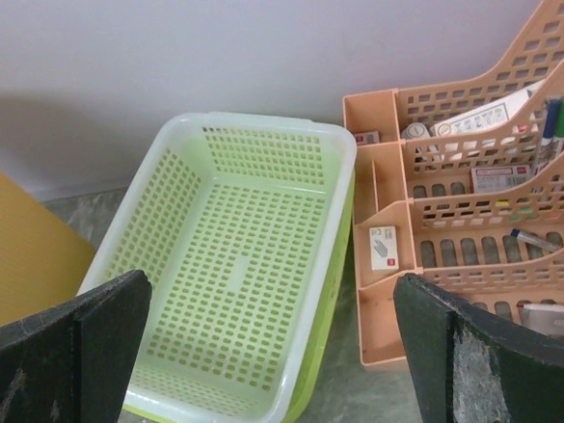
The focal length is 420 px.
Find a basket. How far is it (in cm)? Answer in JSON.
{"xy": [224, 225], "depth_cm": 58.2}
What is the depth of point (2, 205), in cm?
44.5
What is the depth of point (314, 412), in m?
0.460
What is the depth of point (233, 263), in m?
0.553
